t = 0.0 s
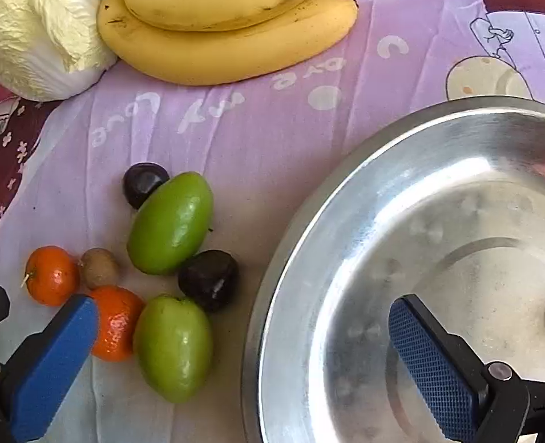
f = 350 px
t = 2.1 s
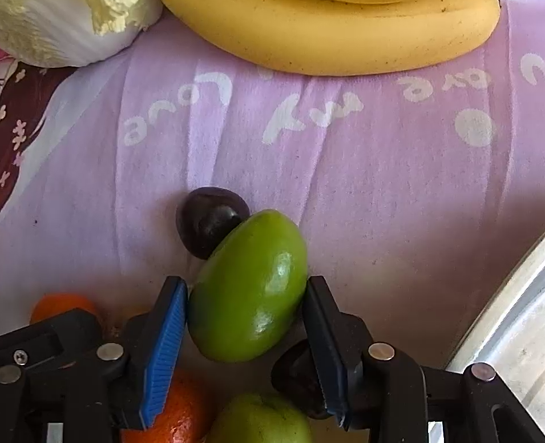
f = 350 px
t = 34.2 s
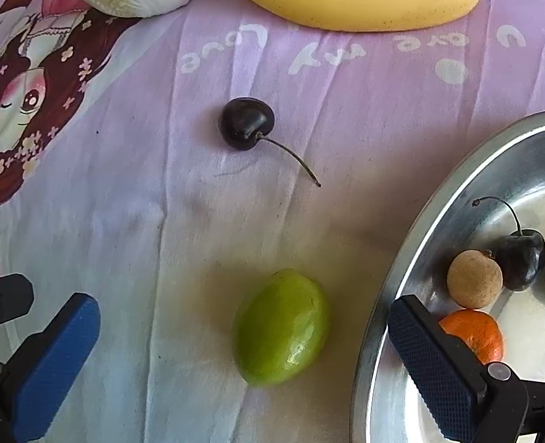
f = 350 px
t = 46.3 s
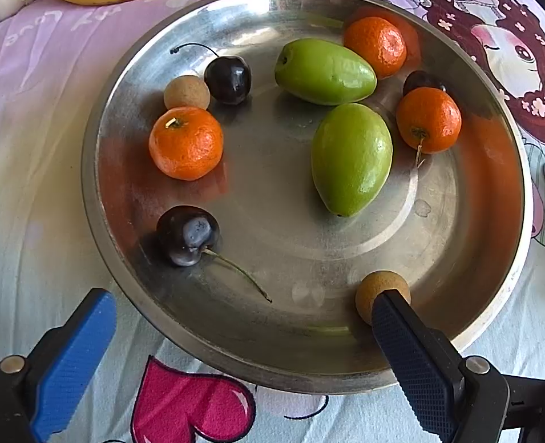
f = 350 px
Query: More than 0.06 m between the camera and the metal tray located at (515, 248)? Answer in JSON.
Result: {"estimate": true}
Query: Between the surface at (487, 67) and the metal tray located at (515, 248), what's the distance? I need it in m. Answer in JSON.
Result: {"estimate_m": 0.157}
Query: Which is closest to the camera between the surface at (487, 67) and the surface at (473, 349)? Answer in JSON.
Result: {"estimate": "surface at (473, 349)"}
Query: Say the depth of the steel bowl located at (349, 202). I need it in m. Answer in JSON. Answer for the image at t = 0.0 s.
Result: {"estimate_m": 0.148}
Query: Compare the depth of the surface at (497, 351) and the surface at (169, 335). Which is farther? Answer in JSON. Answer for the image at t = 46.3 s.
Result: {"estimate": "surface at (497, 351)"}
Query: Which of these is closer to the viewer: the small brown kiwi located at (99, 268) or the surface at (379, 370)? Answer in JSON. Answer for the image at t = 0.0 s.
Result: {"estimate": "surface at (379, 370)"}
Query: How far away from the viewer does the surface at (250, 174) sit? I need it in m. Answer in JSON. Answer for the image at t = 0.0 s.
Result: {"estimate_m": 0.185}
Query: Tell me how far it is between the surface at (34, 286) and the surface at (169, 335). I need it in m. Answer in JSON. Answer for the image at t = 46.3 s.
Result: {"estimate_m": 0.087}
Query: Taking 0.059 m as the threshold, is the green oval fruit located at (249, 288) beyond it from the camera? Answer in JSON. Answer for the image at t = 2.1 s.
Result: {"estimate": true}
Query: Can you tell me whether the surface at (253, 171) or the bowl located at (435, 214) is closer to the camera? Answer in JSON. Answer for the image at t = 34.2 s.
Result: {"estimate": "bowl located at (435, 214)"}
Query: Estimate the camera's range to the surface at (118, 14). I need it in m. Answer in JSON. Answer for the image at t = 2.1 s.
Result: {"estimate_m": 0.087}
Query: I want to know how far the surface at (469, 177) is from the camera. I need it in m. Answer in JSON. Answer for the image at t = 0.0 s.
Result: {"estimate_m": 0.158}
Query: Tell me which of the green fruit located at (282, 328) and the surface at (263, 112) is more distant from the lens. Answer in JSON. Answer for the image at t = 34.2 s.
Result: {"estimate": "surface at (263, 112)"}
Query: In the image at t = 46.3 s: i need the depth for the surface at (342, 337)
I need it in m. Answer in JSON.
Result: {"estimate_m": 0.149}
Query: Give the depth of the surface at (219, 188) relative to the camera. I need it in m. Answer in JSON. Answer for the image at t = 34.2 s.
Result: {"estimate_m": 0.177}
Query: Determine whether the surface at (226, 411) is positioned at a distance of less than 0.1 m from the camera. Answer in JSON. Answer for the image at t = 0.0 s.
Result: {"estimate": false}
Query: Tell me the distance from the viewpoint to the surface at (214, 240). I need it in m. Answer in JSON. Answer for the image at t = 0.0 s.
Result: {"estimate_m": 0.182}
